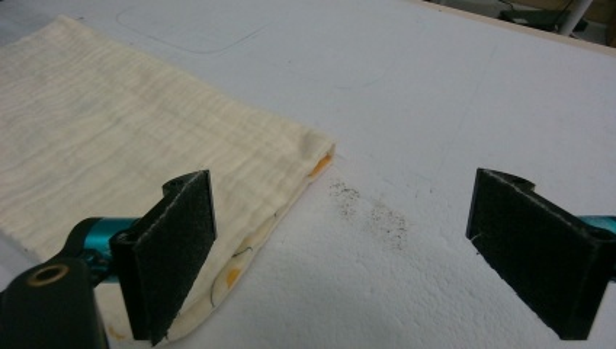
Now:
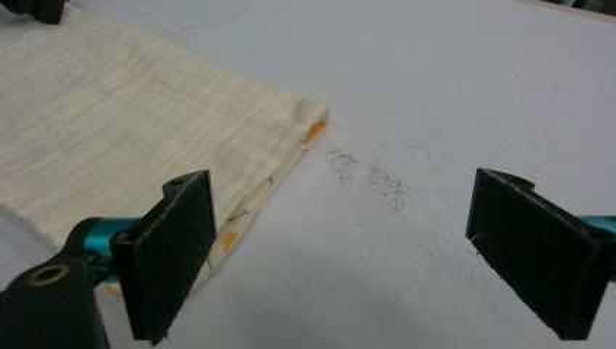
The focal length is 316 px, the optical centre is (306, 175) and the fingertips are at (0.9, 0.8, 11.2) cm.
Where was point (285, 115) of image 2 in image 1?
[292, 149]
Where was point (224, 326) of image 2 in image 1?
out of view
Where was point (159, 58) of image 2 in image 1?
[169, 86]
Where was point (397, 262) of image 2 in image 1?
[399, 303]
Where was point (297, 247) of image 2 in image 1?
[299, 285]
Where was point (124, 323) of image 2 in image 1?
out of view
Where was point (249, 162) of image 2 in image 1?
[254, 197]
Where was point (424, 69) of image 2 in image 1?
[429, 100]
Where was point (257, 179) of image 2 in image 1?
[262, 216]
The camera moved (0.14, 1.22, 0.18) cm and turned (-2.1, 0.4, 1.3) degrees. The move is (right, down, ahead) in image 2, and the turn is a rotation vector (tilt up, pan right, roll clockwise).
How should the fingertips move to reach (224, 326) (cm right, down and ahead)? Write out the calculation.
In image 1: out of view, so can't triangulate
Depth ≈ 12.4 cm
Right of the camera = (x − centre x) × depth / focal length = (224 − 306) × 12.4 / 316 = -3.2 cm
Down from the camera = (y − centre y) × depth / focal length = (326 − 175) × 12.4 / 316 = 5.9 cm
From the fingertips = (right, down, depth) − fingertips = (-3.2, 5.9, 12.4) − (0.9, 0.8, 11.2) = (-4.1, 5.1, 1.2) cm
Between the fingers? no
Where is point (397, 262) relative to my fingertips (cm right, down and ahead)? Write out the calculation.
In image 1: (399, 303)
Lens distortion: small
Corrected for the turn = (399, 303) rotated by (2.1, -0.4, -1.3) degrees = (398, 287)
Shift in y = 287 − 262 = 25 px
Pixels from centre = 287 − 175 = 112 px
Depth = (focal length × move down − pixels from centre × move ahead) / shift = (316 × 1.22 − 112 × 0.18) / 25 = (385.52 − 20.16) / 25 = 365.36 / 25 = 14.6 cm
Right of the camera = (x − centre x) × depth / focal length = (397 − 306) × 14.6 / 316 = 4.2 cm
Down from the camera = (y − centre y) × depth / focal length = (262 − 175) × 14.6 / 316 = 4.0 cm
From the fingertips = (right, down, depth) − fingertips = (4.2, 4.0, 14.6) − (0.9, 0.8, 11.2) = (3.3, 3.2, 3.4) cm
Between the fingers? no
